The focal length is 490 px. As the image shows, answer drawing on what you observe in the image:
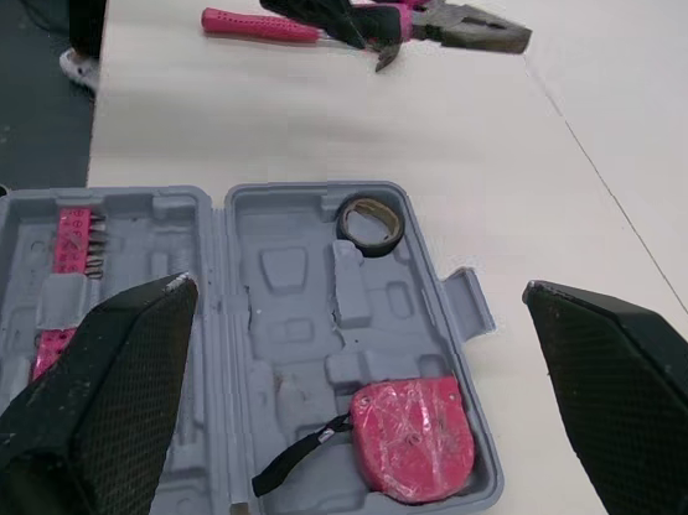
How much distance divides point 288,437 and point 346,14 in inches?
8.57

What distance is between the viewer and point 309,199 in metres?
0.313

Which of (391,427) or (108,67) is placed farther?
(108,67)

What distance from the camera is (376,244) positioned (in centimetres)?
29.9

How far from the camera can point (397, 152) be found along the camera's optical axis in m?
0.377

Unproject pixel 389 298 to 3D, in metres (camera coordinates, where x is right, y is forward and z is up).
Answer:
(0.027, 0.289, -0.025)

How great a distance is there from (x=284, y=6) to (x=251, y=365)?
19.4 cm

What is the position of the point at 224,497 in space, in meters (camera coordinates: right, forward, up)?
(-0.051, 0.204, -0.103)

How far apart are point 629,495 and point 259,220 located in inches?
10.28

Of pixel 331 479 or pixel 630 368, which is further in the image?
pixel 331 479

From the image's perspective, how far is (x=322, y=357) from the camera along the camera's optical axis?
0.865 ft

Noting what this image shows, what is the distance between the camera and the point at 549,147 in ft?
1.381

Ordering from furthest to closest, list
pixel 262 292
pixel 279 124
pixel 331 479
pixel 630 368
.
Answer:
pixel 279 124, pixel 262 292, pixel 331 479, pixel 630 368

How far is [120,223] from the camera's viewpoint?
0.948 ft

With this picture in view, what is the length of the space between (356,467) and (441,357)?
0.077m

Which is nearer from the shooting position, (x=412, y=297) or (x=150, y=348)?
(x=150, y=348)

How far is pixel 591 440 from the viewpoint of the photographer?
8.0 cm

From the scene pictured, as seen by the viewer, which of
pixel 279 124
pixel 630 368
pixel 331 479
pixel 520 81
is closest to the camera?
pixel 630 368

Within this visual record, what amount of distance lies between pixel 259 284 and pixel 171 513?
12.4cm

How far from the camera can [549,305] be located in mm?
91

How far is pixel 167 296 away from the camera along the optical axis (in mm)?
83

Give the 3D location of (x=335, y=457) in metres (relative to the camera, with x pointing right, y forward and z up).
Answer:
(-0.004, 0.237, -0.098)

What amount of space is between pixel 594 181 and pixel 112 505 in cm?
43.1
